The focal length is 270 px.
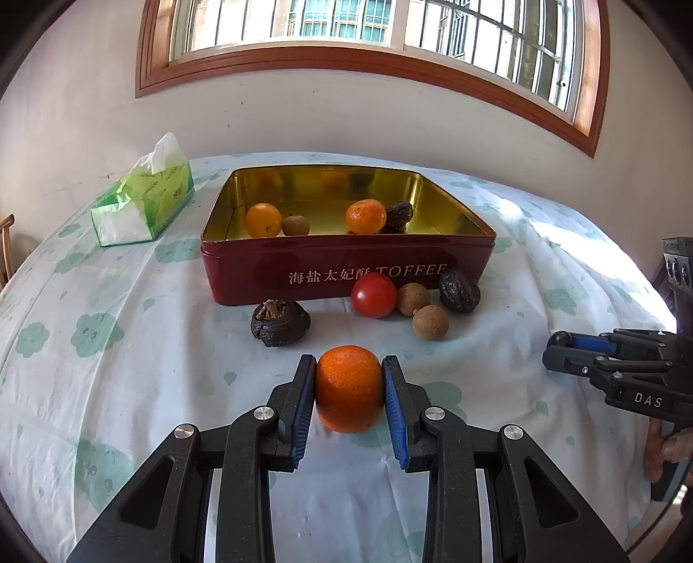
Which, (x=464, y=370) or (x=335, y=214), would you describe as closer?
(x=464, y=370)

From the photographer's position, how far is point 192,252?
0.716 ft

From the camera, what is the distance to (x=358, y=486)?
3.94 inches

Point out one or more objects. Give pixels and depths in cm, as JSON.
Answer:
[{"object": "red tin", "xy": [347, 269], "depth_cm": 18.1}]

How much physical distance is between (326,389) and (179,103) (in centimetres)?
83.0

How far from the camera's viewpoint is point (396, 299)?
17.8 cm

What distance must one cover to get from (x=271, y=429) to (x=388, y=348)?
0.10 m

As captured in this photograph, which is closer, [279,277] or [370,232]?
[279,277]

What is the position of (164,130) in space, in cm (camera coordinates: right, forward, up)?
(-54.1, 53.2, 48.0)

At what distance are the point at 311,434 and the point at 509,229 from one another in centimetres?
38.0

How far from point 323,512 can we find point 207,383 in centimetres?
9.3

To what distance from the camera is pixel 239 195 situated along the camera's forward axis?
0.928ft

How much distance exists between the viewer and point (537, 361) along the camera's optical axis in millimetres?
161

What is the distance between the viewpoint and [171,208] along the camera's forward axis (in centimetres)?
25.6

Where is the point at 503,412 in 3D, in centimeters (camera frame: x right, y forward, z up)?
(9.5, 13.2, -7.3)

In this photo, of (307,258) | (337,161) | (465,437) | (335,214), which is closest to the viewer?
(465,437)

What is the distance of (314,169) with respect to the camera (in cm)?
29.4

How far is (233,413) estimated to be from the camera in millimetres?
120
